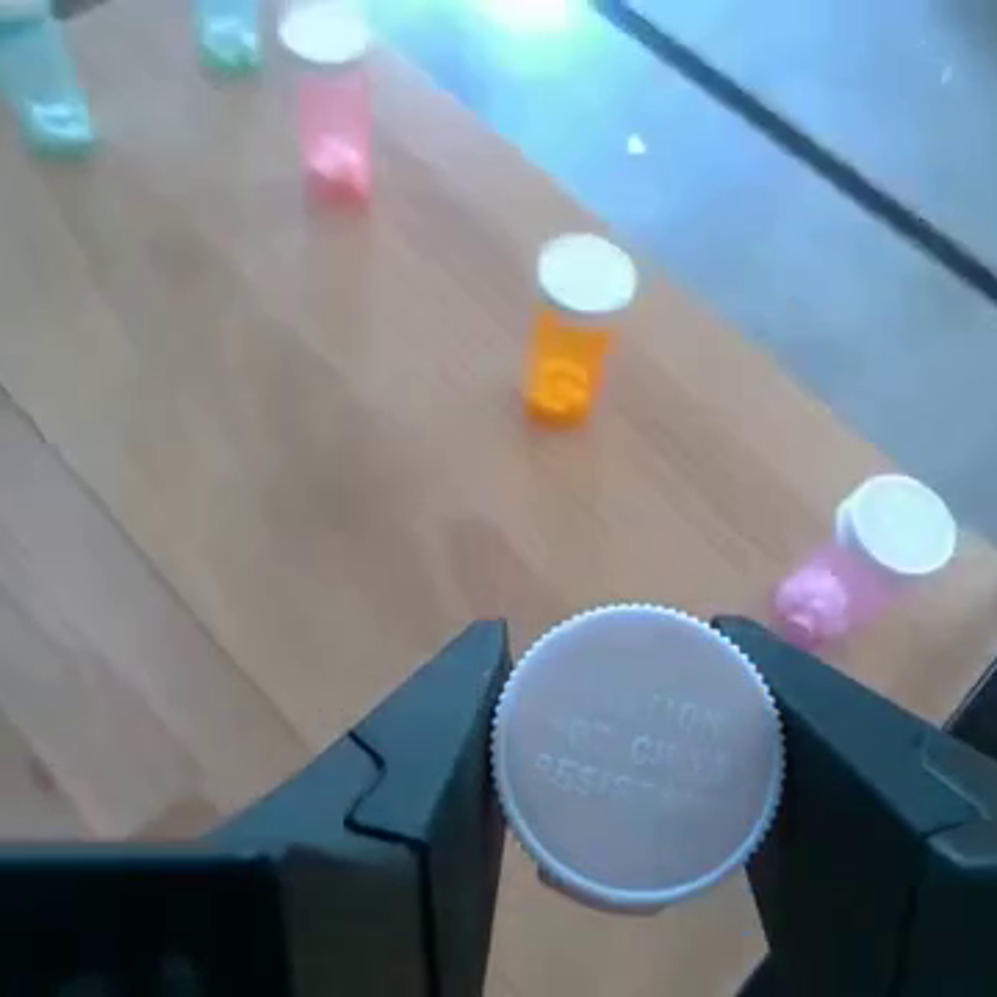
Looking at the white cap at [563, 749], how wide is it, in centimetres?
2.6 centimetres
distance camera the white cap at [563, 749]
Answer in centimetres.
7.9 centimetres
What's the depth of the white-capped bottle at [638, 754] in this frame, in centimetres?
7.8 centimetres
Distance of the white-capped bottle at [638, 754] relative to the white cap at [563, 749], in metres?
0.007 metres
